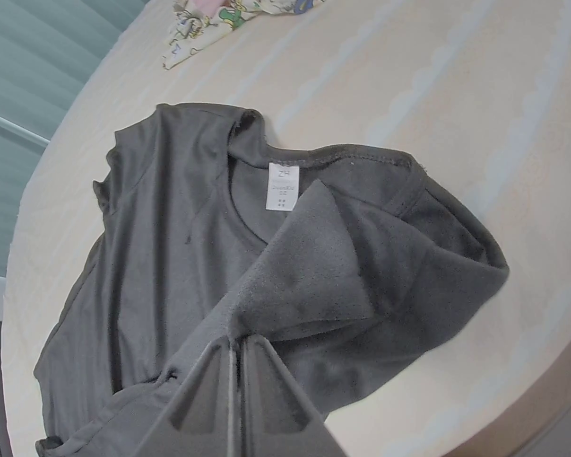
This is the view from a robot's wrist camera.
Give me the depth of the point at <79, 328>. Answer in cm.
24.7cm
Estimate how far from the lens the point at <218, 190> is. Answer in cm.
20.2cm
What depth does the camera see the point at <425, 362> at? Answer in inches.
4.6in
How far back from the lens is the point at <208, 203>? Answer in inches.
8.0in
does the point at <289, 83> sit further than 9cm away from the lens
Yes
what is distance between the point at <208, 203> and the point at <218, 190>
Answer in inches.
0.6in
